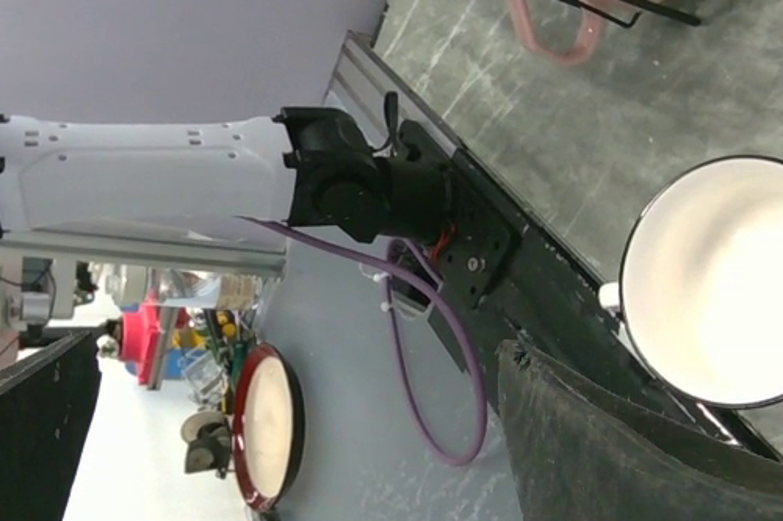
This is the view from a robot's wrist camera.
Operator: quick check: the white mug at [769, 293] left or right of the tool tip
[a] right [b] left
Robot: [a]
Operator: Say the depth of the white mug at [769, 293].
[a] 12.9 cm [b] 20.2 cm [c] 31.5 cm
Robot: [c]
